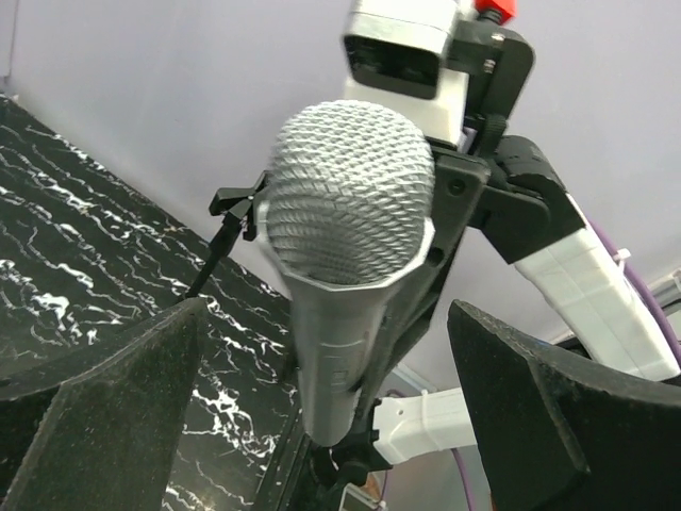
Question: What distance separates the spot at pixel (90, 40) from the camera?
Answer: 637 mm.

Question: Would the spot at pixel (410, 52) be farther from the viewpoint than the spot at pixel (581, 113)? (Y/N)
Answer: N.

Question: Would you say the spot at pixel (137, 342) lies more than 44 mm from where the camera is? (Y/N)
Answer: Y.

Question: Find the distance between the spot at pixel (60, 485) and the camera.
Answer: 70 mm.

